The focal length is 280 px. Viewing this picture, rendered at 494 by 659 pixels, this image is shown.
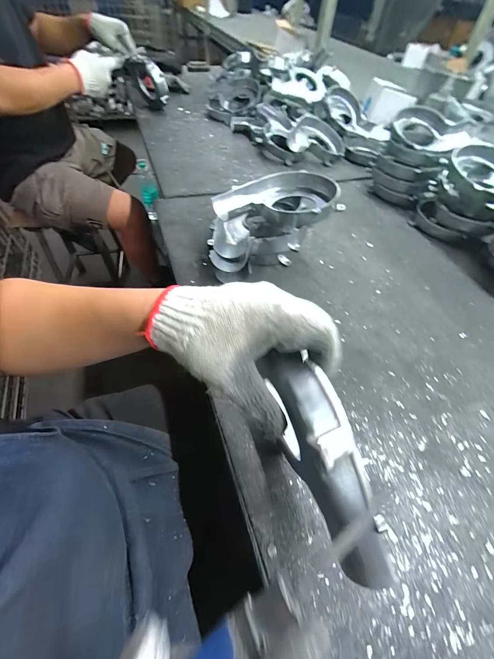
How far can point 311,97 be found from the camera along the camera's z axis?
0.922 metres

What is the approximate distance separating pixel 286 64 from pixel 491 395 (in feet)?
3.762

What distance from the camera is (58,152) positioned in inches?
35.07

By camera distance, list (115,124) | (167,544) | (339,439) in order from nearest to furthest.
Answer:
(339,439), (167,544), (115,124)

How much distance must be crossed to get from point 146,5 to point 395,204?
2413mm

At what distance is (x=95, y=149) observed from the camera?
3.503ft

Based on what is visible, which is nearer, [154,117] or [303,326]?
[303,326]

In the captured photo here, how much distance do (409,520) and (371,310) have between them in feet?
0.990

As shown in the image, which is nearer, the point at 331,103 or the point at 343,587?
the point at 343,587

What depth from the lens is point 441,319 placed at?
47.7 cm

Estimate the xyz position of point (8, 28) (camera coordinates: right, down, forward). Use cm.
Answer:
(-62.9, -79.3, 74.7)

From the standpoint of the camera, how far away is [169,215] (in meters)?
0.608

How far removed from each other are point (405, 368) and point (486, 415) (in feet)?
0.364

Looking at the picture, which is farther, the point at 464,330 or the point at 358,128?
the point at 358,128

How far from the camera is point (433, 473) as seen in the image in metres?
0.330

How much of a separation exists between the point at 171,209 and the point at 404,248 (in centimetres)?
50.8

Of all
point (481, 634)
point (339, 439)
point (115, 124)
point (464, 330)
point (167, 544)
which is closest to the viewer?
point (339, 439)

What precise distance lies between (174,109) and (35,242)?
0.759 metres

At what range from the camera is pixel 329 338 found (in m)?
0.207

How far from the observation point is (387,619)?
253 millimetres

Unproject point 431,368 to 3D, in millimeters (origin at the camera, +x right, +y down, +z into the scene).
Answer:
(275, 58, 422)

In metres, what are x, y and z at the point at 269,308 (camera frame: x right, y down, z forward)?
(0.016, -0.015, 0.204)

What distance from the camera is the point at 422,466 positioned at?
33.4cm
